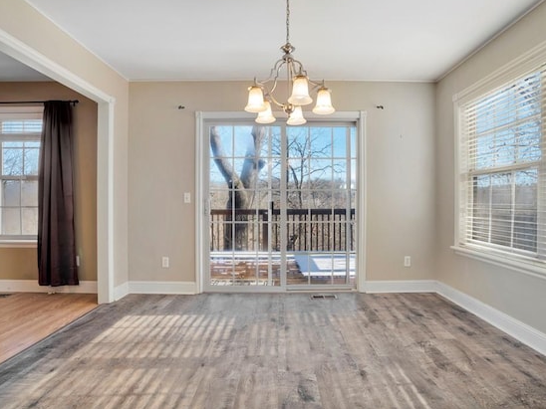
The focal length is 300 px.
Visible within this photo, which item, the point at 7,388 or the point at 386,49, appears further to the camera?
the point at 386,49

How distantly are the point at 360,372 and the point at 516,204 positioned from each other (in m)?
1.97

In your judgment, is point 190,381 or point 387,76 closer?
point 190,381

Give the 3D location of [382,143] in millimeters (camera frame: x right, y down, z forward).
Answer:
(1353, -755, 3738)

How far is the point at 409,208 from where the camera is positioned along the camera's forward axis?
375 centimetres

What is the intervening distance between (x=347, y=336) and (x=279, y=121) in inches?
101

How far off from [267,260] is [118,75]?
2.84 m

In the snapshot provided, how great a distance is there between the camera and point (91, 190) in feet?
12.4

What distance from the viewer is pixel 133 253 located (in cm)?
380

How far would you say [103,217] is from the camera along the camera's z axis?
11.1 ft

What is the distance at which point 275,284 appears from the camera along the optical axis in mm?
3861

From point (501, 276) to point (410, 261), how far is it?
3.67 ft

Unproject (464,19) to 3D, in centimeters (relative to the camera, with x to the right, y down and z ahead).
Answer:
(158, -152, 247)

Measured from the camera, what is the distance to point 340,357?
7.30 feet

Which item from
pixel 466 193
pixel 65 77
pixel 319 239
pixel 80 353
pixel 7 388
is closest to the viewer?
pixel 7 388

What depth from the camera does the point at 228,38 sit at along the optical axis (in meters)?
2.74

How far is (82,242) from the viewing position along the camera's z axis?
12.4 feet

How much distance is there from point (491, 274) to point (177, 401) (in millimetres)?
2853

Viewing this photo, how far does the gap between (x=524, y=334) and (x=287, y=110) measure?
2.60 m

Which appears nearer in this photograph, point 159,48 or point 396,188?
point 159,48

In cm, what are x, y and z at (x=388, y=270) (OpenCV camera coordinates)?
(143, 82, 376)

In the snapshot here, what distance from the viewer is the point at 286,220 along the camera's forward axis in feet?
12.6

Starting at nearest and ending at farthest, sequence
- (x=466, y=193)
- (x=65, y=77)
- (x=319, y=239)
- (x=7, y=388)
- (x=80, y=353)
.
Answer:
(x=7, y=388)
(x=80, y=353)
(x=65, y=77)
(x=466, y=193)
(x=319, y=239)
